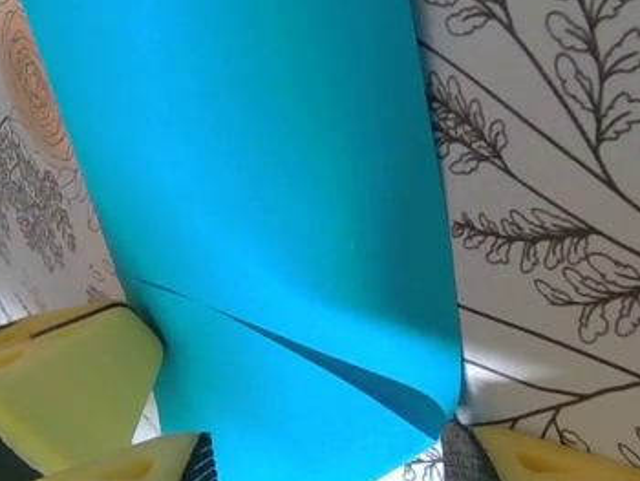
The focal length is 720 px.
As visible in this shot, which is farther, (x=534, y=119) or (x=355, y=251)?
(x=355, y=251)

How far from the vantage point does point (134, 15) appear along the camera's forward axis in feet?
0.368

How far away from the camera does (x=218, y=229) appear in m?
0.121

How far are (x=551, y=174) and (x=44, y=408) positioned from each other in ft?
0.353

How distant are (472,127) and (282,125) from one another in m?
0.030

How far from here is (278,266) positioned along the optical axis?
112 millimetres

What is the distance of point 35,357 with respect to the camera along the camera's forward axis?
0.463ft

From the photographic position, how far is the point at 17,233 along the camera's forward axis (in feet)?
0.727

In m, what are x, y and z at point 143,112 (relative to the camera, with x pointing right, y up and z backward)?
(-0.031, 0.022, -0.123)

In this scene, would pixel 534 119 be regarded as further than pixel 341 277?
No

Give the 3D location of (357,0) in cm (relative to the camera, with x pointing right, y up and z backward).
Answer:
(0.4, 2.7, -7.7)

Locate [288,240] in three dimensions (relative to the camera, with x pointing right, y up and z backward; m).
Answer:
(-0.005, 0.000, -0.107)

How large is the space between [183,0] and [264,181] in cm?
2.8

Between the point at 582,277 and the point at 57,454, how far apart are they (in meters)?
0.105

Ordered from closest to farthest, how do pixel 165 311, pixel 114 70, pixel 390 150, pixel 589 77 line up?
pixel 589 77, pixel 390 150, pixel 114 70, pixel 165 311

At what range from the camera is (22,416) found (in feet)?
0.441

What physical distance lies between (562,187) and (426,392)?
40 mm

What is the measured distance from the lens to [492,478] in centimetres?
8.0

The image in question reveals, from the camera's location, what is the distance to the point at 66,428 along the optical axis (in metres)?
0.140

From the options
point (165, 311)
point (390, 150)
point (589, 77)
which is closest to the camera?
point (589, 77)

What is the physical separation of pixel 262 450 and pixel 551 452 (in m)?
0.076

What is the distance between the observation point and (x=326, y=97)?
3.45 inches

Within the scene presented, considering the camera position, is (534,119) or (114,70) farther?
(114,70)
